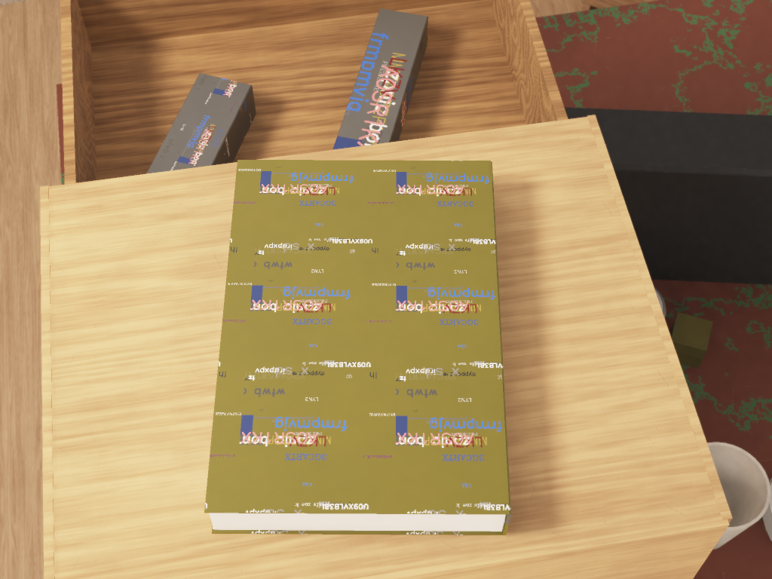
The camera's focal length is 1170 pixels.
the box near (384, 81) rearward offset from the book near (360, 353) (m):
0.26
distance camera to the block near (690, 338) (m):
1.23
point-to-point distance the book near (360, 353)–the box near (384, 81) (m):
0.33
